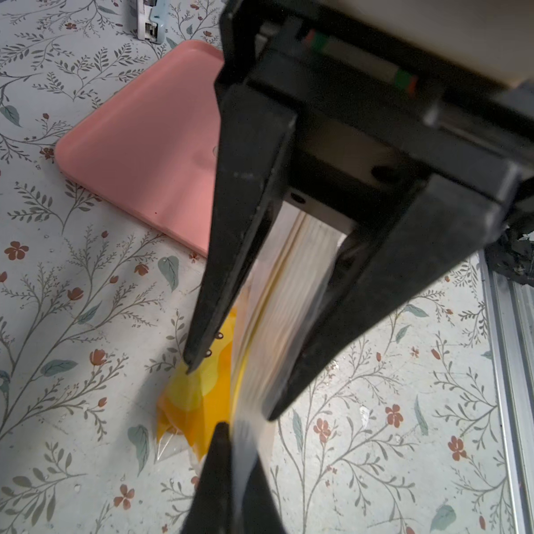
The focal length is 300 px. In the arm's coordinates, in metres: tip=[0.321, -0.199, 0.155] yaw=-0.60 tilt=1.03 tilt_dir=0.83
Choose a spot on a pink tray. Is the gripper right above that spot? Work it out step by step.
Pink tray: pixel (139, 152)
Spot straight below the gripper: (185, 449)
Gap right in the picture ≈ -0.071 m
Gap up in the picture ≈ 0.262 m
Picture right, in the arm's axes = (cos(yaw), sin(yaw)) = (cos(-0.60), sin(-0.60)) = (0.825, -0.565)
Picture up, in the arm's axes = (-sin(yaw), cos(yaw)) = (0.565, 0.825)
Move = gap right × picture right + gap up × picture up = -0.071 × (0.825, -0.565) + 0.262 × (0.565, 0.825) = (0.089, 0.256) m
New position = tip + move = (0.321, -0.199) + (0.089, 0.256) = (0.410, 0.057) m
Distance to move = √(0.089² + 0.256²) = 0.271 m
Lined up (within 0.02 m)? 0.271 ≥ 0.02, so no
